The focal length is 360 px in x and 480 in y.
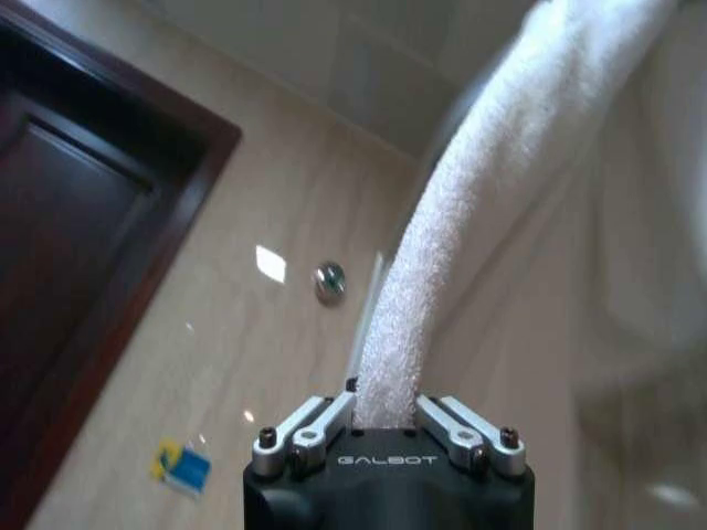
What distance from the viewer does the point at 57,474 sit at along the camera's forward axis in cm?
74.9

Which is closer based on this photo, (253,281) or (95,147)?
(253,281)

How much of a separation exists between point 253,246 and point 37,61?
80.5 cm

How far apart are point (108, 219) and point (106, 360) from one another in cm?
36.8

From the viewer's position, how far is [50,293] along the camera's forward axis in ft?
3.109

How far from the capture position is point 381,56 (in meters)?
1.071

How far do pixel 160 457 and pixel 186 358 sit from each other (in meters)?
0.173

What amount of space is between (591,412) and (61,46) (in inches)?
70.80

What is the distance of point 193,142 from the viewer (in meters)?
1.125

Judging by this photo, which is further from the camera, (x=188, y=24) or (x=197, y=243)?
(x=188, y=24)

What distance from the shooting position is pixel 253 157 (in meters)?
1.126

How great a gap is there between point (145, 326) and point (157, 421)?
7.11 inches

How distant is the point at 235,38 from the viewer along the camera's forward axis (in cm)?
121.2

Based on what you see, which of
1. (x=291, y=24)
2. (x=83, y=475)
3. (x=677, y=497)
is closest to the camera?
(x=83, y=475)

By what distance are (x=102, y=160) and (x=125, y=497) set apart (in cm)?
77.4

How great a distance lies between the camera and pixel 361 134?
1248 millimetres

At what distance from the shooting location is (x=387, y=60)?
1.070 meters

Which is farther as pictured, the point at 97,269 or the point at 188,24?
the point at 188,24

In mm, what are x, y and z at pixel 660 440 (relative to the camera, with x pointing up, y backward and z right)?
(-341, -954, 802)

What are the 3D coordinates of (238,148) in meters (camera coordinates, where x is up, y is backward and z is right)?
(0.283, -1.125, -0.373)

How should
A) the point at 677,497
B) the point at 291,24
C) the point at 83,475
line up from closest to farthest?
the point at 83,475 → the point at 677,497 → the point at 291,24

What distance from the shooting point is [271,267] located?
3.312 feet

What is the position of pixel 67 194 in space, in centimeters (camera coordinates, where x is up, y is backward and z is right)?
(16.3, -105.5, -85.2)
